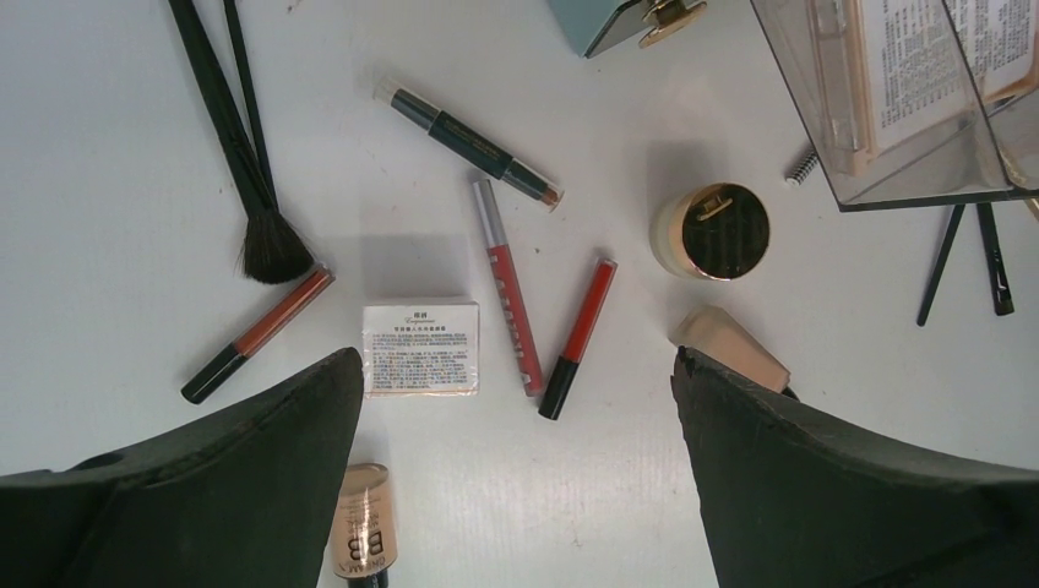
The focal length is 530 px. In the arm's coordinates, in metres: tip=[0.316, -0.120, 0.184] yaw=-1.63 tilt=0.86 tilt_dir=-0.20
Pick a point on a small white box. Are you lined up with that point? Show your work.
Small white box: at (420, 336)
Going straight down, the gripper lands at: (481, 324)
Error right in the picture ≈ -0.031 m
Error up in the picture ≈ -0.006 m
Picture right, in the arm's axes = (cos(yaw), sin(yaw)) = (cos(-1.63), sin(-1.63)) = (-0.059, -0.998)
Picture up, in the arm's axes = (-sin(yaw), cos(yaw)) = (0.998, -0.059)
Move = error right × picture right + error up × picture up = -0.031 × (-0.059, -0.998) + (-0.006) × (0.998, -0.059) = (-0.004, 0.031) m
New position = tip + move = (0.316, -0.120) + (-0.004, 0.031) = (0.312, -0.089) m
Distance to move = √((-0.004)² + 0.031²) = 0.031 m
Lined up (within 0.02 m)? 0.031 ≥ 0.02, so no
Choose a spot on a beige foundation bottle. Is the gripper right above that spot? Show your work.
Beige foundation bottle: at (362, 523)
Going straight down, the gripper lands at: (481, 324)
Error right in the picture ≈ -0.064 m
Error up in the picture ≈ -0.110 m
Picture right, in the arm's axes = (cos(yaw), sin(yaw)) = (cos(-1.63), sin(-1.63)) = (-0.059, -0.998)
Picture up, in the arm's axes = (-sin(yaw), cos(yaw)) = (0.998, -0.059)
Move = error right × picture right + error up × picture up = -0.064 × (-0.059, -0.998) + (-0.110) × (0.998, -0.059) = (-0.106, 0.070) m
New position = tip + move = (0.316, -0.120) + (-0.106, 0.070) = (0.210, -0.050) m
Distance to move = √((-0.106)² + 0.070²) = 0.127 m
Lined up (within 0.02 m)? 0.127 ≥ 0.02, so no
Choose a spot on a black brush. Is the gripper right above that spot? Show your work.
Black brush: at (276, 254)
Going straight down, the gripper lands at: (481, 324)
Error right in the picture ≈ -0.109 m
Error up in the picture ≈ 0.037 m
Picture right, in the arm's axes = (cos(yaw), sin(yaw)) = (cos(-1.63), sin(-1.63)) = (-0.059, -0.998)
Picture up, in the arm's axes = (-sin(yaw), cos(yaw)) = (0.998, -0.059)
Move = error right × picture right + error up × picture up = -0.109 × (-0.059, -0.998) + 0.037 × (0.998, -0.059) = (0.043, 0.107) m
New position = tip + move = (0.316, -0.120) + (0.043, 0.107) = (0.359, -0.013) m
Distance to move = √(0.043² + 0.107²) = 0.115 m
Lined up (within 0.02 m)? 0.115 ≥ 0.02, so no
